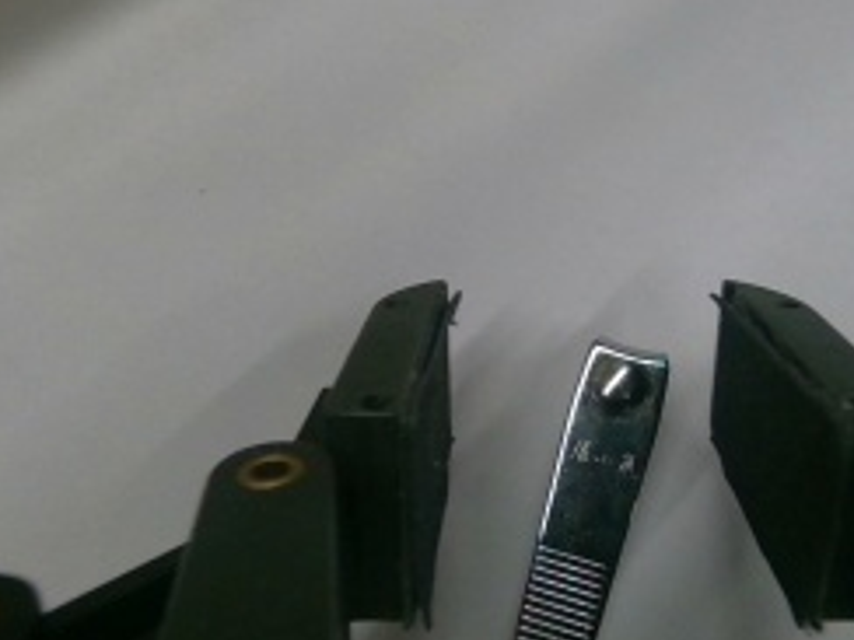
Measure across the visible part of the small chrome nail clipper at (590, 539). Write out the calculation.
Real span ≈ 1.1 cm
Opposite edges: (539, 526), (621, 547)
Span in pixels = √((621 - 539)² + (547 - 526)²) = 85 px
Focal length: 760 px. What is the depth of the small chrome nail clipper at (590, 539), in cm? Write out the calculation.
Distance from the camera = focal length × real span / span in pixels = 760 × 1.1 / 85 = 9.8 cm
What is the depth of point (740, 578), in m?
0.106
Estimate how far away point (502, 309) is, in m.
0.124
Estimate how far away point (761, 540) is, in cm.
8.6
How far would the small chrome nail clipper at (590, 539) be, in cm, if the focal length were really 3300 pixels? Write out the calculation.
Distance from the camera = focal length × real span / span in pixels = 3300 × 1.1 / 85 = 42.7 cm
